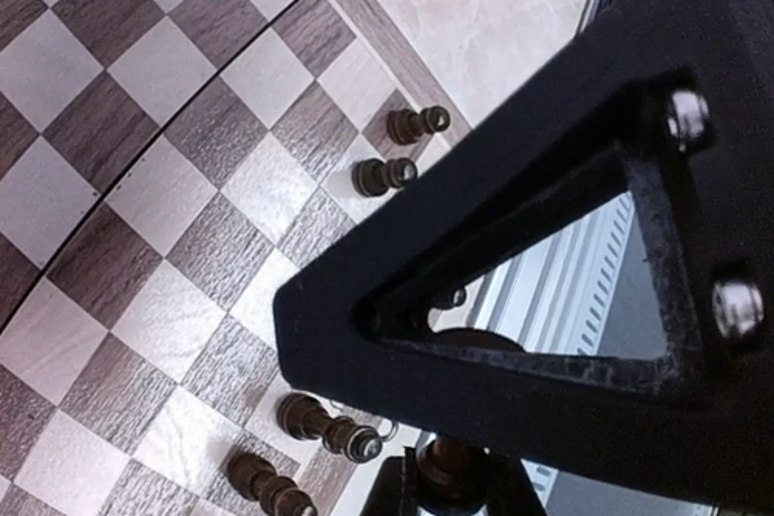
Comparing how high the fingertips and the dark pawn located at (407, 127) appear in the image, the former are lower.
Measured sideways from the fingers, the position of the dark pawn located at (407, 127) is 0.015 m left.
